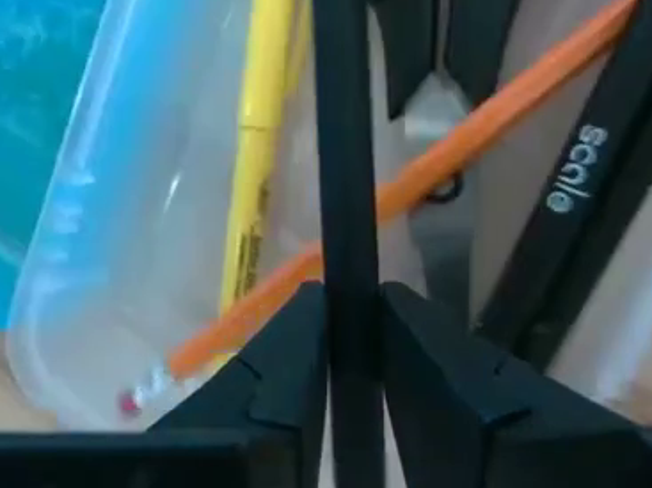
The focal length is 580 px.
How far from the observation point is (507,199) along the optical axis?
0.432ft

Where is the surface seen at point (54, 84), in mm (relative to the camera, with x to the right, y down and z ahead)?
(-91, -53, 188)

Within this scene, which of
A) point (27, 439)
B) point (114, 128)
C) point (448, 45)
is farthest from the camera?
point (114, 128)

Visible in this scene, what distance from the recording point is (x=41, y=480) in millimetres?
34

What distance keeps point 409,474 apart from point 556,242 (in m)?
0.052

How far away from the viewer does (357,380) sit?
96 mm

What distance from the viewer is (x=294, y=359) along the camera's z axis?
0.074 meters

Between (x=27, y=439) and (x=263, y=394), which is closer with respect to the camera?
(x=27, y=439)

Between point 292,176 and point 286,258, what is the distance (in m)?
0.023

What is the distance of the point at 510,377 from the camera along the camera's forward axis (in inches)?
2.79

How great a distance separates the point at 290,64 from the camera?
135mm

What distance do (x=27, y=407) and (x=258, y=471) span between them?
0.727 feet

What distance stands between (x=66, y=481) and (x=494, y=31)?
10.9 centimetres

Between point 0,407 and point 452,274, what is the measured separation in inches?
7.68

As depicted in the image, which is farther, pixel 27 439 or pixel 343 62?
pixel 343 62

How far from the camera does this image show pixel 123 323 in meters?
0.185

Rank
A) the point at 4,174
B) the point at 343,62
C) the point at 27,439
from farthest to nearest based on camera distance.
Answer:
the point at 4,174, the point at 343,62, the point at 27,439

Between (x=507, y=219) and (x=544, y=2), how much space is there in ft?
0.171

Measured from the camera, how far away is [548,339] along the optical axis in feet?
0.382

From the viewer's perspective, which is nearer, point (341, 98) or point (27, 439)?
point (27, 439)

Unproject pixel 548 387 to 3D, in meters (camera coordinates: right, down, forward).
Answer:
(0.026, 0.017, 0.068)

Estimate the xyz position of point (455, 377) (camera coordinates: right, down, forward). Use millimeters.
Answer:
(16, 16, 71)

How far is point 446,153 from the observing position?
0.373 feet
